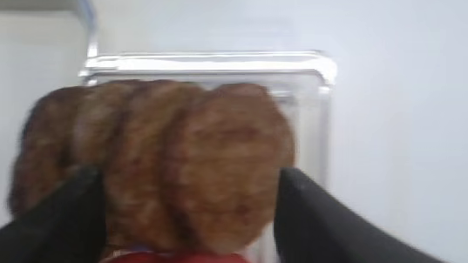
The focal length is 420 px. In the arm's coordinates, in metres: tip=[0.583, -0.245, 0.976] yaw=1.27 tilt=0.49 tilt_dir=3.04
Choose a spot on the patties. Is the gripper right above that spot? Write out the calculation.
Patties: pixel (166, 165)
Where the gripper would land: (207, 180)
Error right in the picture: about -0.019 m
Error up in the picture: about 0.008 m
Picture right, in the arm's axes = (cos(yaw), sin(yaw)) = (cos(1.27), sin(1.27)) = (0.296, 0.955)
Picture up, in the arm's axes = (-sin(yaw), cos(yaw)) = (-0.955, 0.296)
Move = error right * picture right + error up * picture up = -0.019 * (0.296, 0.955) + 0.008 * (-0.955, 0.296) = (-0.013, -0.016) m
New position = tip + move = (0.583, -0.245) + (-0.013, -0.016) = (0.570, -0.261) m
Length of the move = sqrt((-0.013)^2 + (-0.016)^2) = 0.021 m
Lined up (within 0.02 m)? 0.021 >= 0.02, so no
